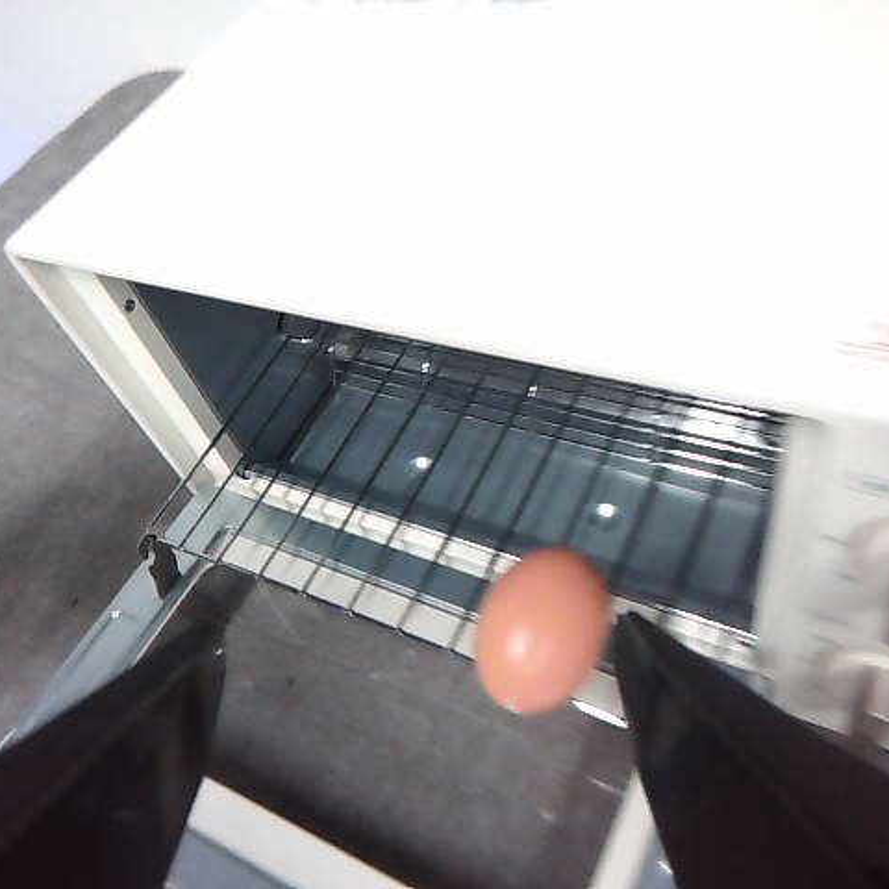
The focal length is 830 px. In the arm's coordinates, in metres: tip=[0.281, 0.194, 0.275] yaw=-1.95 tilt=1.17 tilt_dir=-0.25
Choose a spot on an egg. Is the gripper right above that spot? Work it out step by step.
Egg: pixel (543, 632)
Spot straight below the gripper: (495, 774)
Gap right in the image ≈ 0.000 m
Gap up in the image ≈ 0.092 m
Image right, in the arm's axes = (cos(yaw), sin(yaw)) = (cos(-1.95), sin(-1.95)) = (-0.370, -0.929)
Image up, in the arm's axes = (-sin(yaw), cos(yaw)) = (0.929, -0.370)
Move = gap right · image right + gap up · image up = 0.000 · (-0.370, -0.929) + 0.092 · (0.929, -0.370) = (0.085, -0.034) m
Target = tip + move = (0.281, 0.194) + (0.085, -0.034) = (0.366, 0.160) m
Length of the move = √(0.085² + (-0.034)²) = 0.092 m
Lined up (within 0.02 m)? 0.092 ≥ 0.02, so no
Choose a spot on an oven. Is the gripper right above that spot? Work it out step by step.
Oven: pixel (589, 206)
Spot straight below the gripper: (495, 774)
Gap right in the image ≈ 0.043 m
Gap up in the image ≈ 0.162 m
Image right, in the arm's axes = (cos(yaw), sin(yaw)) = (cos(-1.95), sin(-1.95)) = (-0.370, -0.929)
Image up, in the arm's axes = (-sin(yaw), cos(yaw)) = (0.929, -0.370)
Move = gap right · image right + gap up · image up = 0.043 · (-0.370, -0.929) + 0.162 · (0.929, -0.370) = (0.135, -0.100) m
Target = tip + move = (0.281, 0.194) + (0.135, -0.100) = (0.416, 0.094) m
Length of the move = √(0.135² + (-0.100)²) = 0.168 m
Lined up (within 0.02 m)? 0.168 ≥ 0.02, so no
